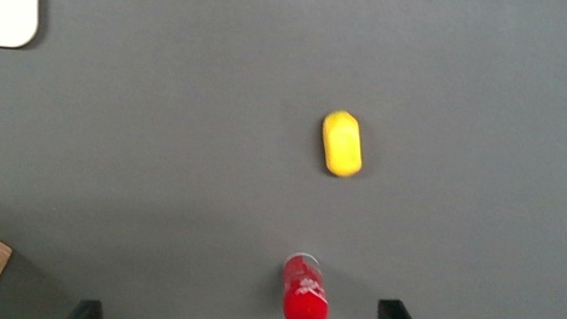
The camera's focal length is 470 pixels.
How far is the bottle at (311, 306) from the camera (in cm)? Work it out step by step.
Real size ≈ 4.9 cm
Endpoints: (283, 306), (327, 306)
Size in pixels = 327 - 283 = 44 px
Depth = focal length · real size / size in pixels = 470 · 4.9 / 44 = 52.3 cm
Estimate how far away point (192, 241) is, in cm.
64.1
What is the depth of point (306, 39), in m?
0.597
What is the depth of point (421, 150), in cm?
61.9
